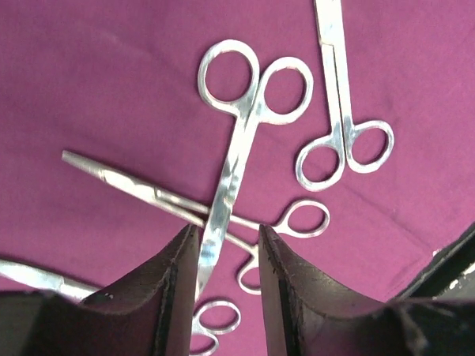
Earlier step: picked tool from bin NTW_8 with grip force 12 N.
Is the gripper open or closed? The gripper is open, with a gap between its fingers.
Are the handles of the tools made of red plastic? No, they're silver metal.
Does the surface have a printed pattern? No, the surface looks plain, without a printed pattern.
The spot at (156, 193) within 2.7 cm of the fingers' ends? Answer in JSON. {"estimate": false}
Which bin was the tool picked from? Bin NTW_8
